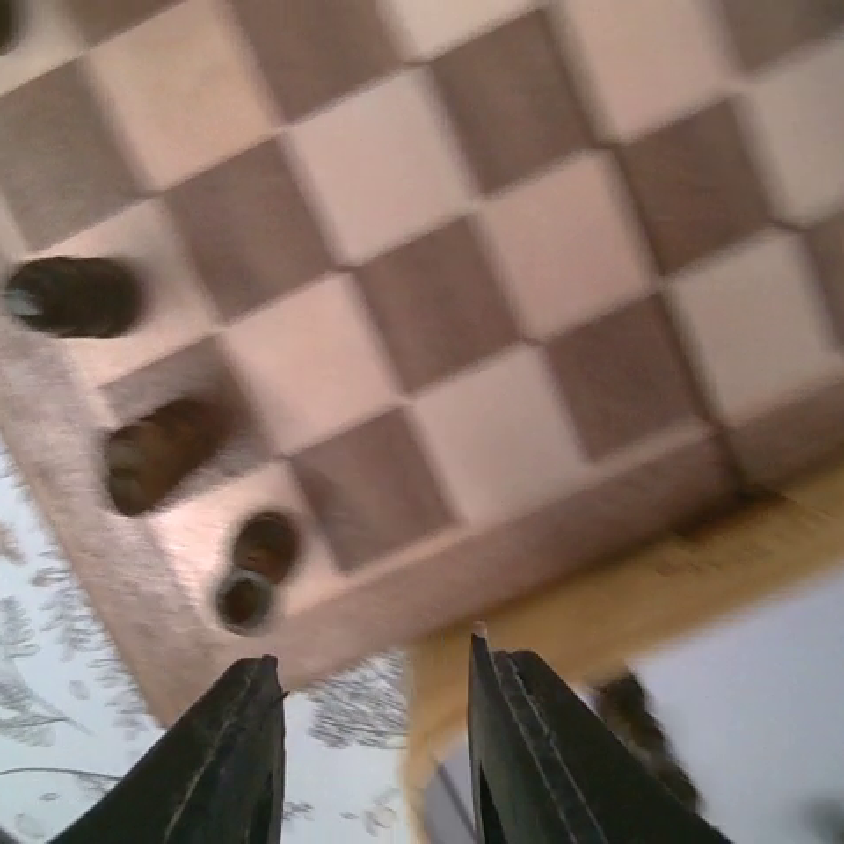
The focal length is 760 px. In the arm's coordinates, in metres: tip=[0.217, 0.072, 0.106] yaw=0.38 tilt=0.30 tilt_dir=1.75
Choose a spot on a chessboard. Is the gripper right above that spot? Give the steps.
Chessboard: at (574, 254)
Where the gripper would land: (376, 533)
Error right in the picture ≈ 0.042 m
Error up in the picture ≈ 0.061 m
Picture right, in the arm's axes = (cos(yaw), sin(yaw)) = (cos(0.38), sin(0.38)) = (0.929, 0.371)
Picture up, in the arm's axes = (-sin(yaw), cos(yaw)) = (-0.371, 0.929)
Move = error right · picture right + error up · picture up = 0.042 · (0.929, 0.371) + 0.061 · (-0.371, 0.929) = (0.016, 0.072) m
Target = tip + move = (0.217, 0.072) + (0.016, 0.072) = (0.233, 0.144) m
Distance to move = √(0.016² + 0.072²) = 0.074 m
Lined up (within 0.02 m)? 0.074 ≥ 0.02, so no
